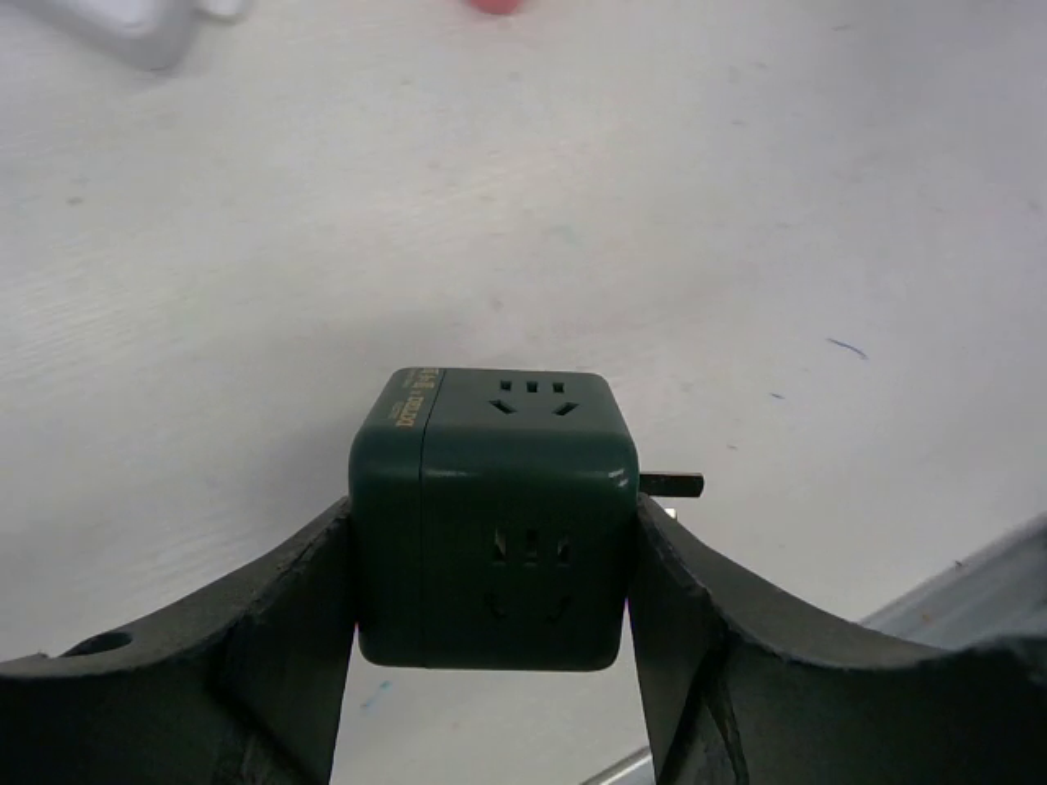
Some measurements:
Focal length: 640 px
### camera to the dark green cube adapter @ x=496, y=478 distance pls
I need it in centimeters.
From the lens, the dark green cube adapter @ x=496, y=478 is about 12.3 cm away.

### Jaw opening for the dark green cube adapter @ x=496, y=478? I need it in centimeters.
Edge to edge, the dark green cube adapter @ x=496, y=478 spans 5.5 cm.

